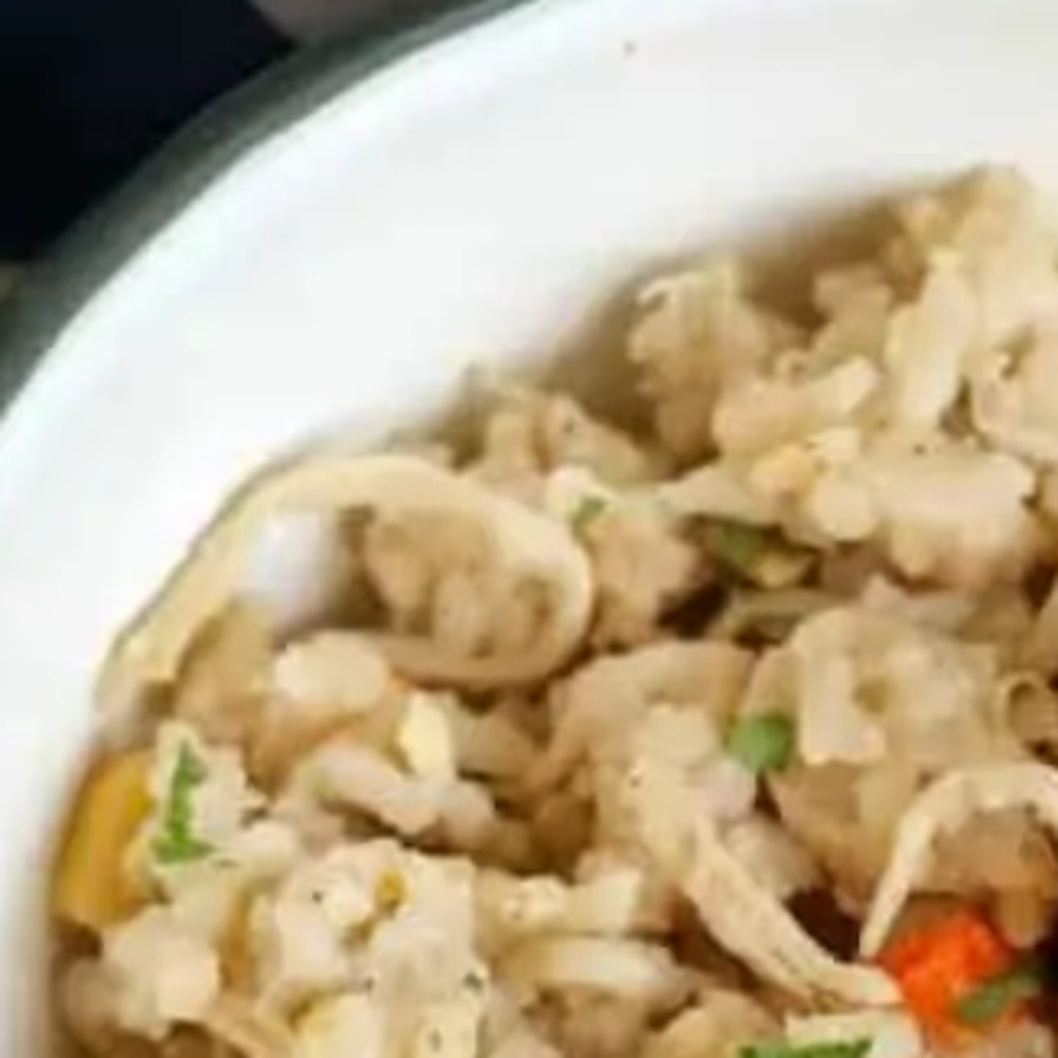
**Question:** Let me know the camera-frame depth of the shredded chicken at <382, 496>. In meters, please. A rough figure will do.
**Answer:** 0.41 meters

